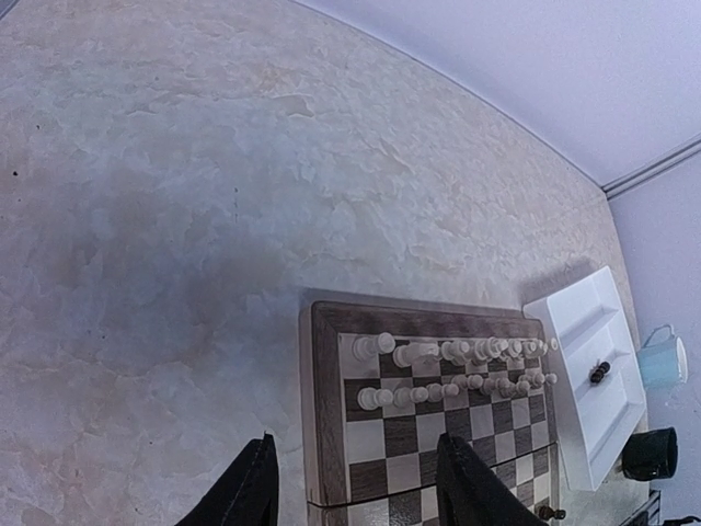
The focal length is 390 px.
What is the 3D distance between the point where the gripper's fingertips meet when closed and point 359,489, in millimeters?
175

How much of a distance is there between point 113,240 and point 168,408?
0.388 feet

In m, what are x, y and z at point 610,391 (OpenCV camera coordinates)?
(0.416, 0.205, 0.502)

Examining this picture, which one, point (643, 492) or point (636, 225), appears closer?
point (643, 492)

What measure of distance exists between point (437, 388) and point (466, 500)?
233 millimetres

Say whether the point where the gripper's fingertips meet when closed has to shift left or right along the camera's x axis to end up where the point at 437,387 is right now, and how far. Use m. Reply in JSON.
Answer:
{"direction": "right", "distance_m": 0.067}

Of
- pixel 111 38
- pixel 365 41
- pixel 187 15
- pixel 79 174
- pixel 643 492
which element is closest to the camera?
pixel 79 174

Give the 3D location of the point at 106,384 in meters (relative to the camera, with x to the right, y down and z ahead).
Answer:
(-0.152, 0.075, 0.200)

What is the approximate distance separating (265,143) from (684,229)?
893 mm

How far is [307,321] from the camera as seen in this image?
270 millimetres

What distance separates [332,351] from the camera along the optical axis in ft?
0.862

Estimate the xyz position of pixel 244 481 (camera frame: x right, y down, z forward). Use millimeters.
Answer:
(-22, 45, 70)

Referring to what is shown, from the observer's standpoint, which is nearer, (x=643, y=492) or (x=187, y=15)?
(x=187, y=15)

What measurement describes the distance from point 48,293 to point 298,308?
18.1 cm

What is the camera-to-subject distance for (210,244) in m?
0.268

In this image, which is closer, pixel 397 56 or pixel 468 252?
pixel 468 252

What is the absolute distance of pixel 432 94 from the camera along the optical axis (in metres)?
0.494

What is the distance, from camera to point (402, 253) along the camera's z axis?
0.362m

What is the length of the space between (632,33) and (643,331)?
24.81 inches

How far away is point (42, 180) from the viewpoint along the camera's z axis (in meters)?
0.211

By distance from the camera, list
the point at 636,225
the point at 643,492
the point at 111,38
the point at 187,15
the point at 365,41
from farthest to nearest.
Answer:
the point at 636,225 → the point at 643,492 → the point at 365,41 → the point at 187,15 → the point at 111,38

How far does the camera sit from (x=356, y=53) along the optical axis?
44.1 centimetres

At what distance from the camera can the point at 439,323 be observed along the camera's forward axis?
322 millimetres

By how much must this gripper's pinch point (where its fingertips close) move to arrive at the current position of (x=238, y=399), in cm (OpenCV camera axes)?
(-7.7, 4.0, 14.7)

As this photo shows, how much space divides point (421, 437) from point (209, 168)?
26.7cm

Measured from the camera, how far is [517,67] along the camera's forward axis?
0.544 meters

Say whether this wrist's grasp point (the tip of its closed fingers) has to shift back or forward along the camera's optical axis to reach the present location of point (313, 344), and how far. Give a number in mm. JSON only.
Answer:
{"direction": "forward", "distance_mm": 165}
